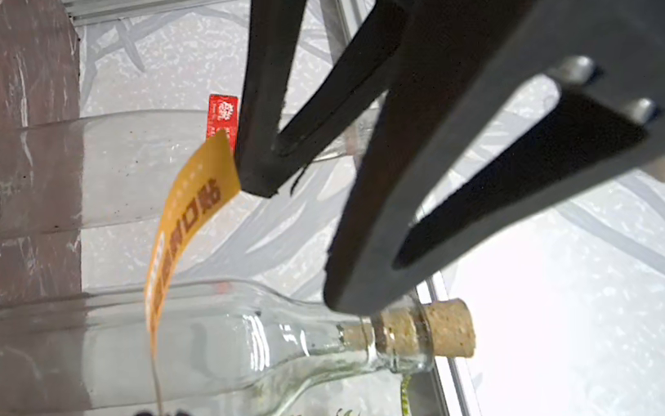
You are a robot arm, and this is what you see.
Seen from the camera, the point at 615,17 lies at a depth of 3 in.
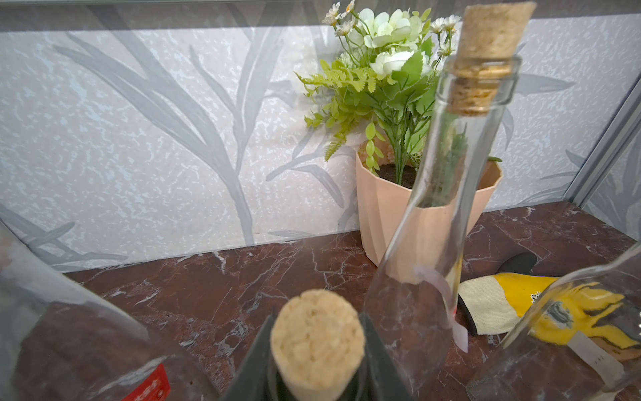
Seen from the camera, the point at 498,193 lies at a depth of 22 in.
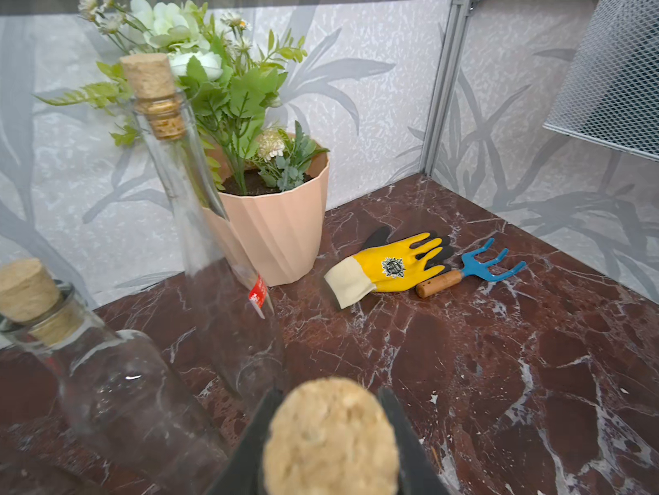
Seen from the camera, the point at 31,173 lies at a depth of 14 in.
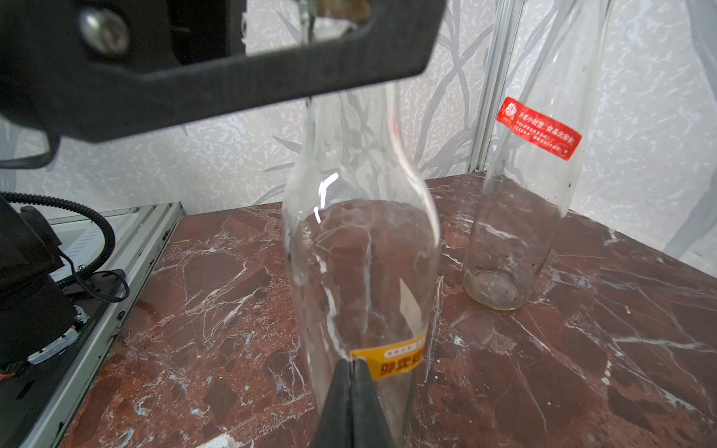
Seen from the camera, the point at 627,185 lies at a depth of 17 in.
